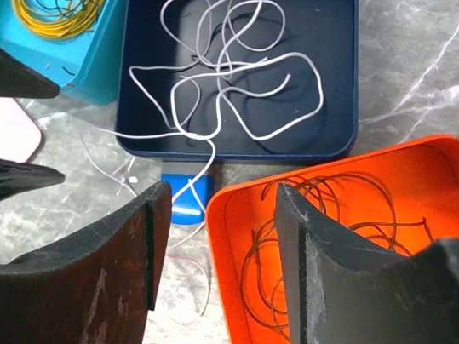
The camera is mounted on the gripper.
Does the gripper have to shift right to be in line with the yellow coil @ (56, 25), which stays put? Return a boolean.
False

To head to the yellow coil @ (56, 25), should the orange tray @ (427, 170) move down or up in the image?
Up.

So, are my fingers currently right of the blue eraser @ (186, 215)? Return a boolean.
True

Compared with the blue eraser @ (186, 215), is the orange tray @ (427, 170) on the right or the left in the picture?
Right.

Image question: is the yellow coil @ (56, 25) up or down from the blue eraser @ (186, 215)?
Up.

